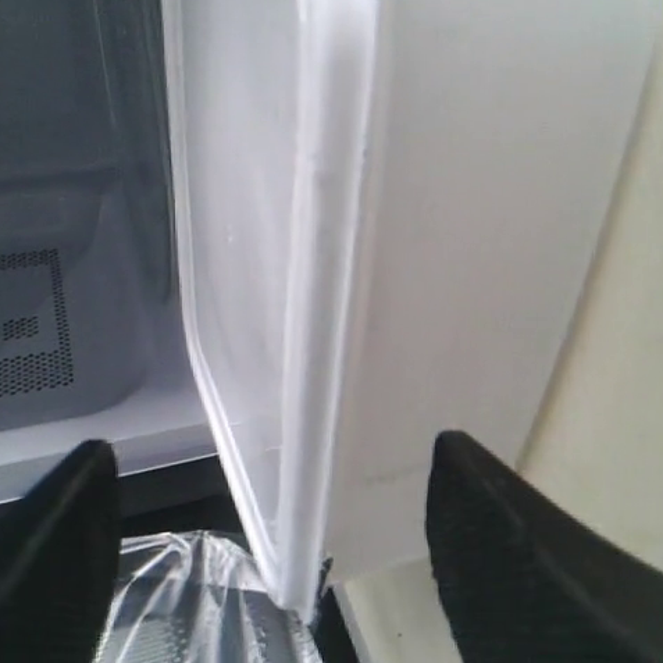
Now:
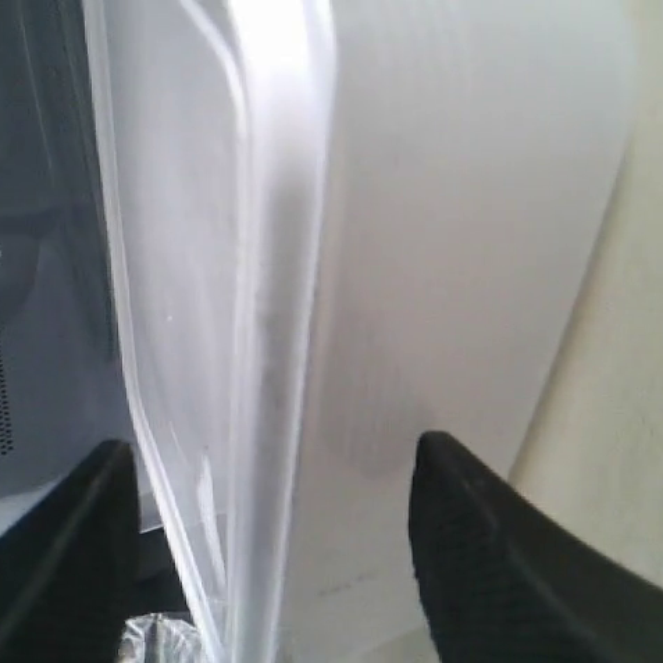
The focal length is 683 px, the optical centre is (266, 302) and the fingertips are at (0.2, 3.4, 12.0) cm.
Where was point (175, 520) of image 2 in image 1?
[231, 448]
